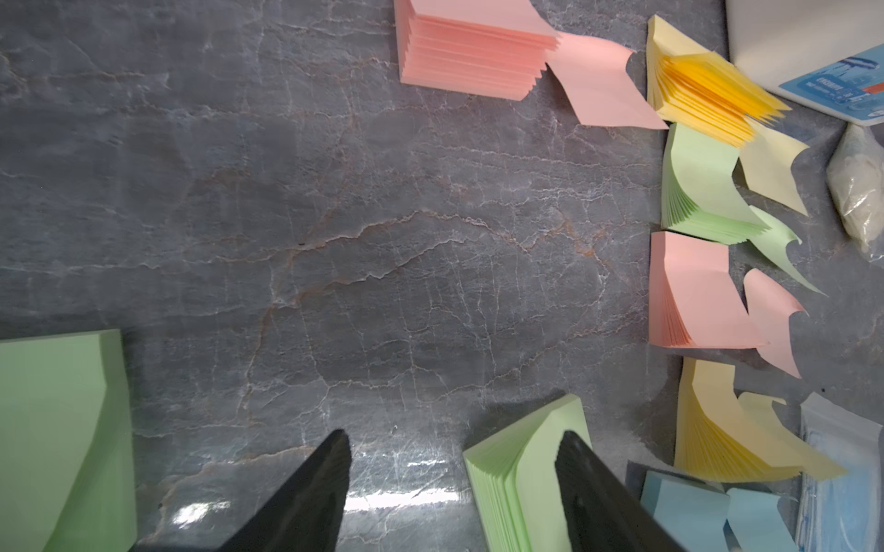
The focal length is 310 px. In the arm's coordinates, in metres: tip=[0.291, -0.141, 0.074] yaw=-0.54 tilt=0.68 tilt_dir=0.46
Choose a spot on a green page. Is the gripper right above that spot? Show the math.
Green page: pixel (84, 395)
Going straight down, the gripper lands at: (399, 393)
Offset right in the image ≈ -0.109 m
Offset up in the image ≈ 0.014 m
Image right, in the arm's axes = (cos(yaw), sin(yaw)) = (cos(-0.54), sin(-0.54)) = (0.858, -0.514)
Image up, in the arm's axes = (-sin(yaw), cos(yaw)) = (0.514, 0.858)
Move = offset right * image right + offset up * image up = -0.109 * (0.858, -0.514) + 0.014 * (0.514, 0.858) = (-0.086, 0.068) m
Goal = tip + move = (0.291, -0.141) + (-0.086, 0.068) = (0.205, -0.073) m
Length of the move = sqrt((-0.086)^2 + 0.068^2) = 0.110 m
Lined up (within 0.02 m)? 0.110 >= 0.02, so no
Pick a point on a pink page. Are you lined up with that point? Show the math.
Pink page: pixel (771, 303)
Going straight down, the gripper lands at: (399, 393)
Offset right in the image ≈ 0.333 m
Offset up in the image ≈ 0.038 m
Image right, in the arm's axes = (cos(yaw), sin(yaw)) = (cos(-0.54), sin(-0.54)) = (0.858, -0.514)
Image up, in the arm's axes = (-sin(yaw), cos(yaw)) = (0.514, 0.858)
Move = offset right * image right + offset up * image up = 0.333 * (0.858, -0.514) + 0.038 * (0.514, 0.858) = (0.305, -0.139) m
Goal = tip + move = (0.291, -0.141) + (0.305, -0.139) = (0.596, -0.280) m
Length of the move = sqrt(0.305^2 + (-0.139)^2) = 0.335 m
Lined up (within 0.02 m)? 0.335 >= 0.02, so no
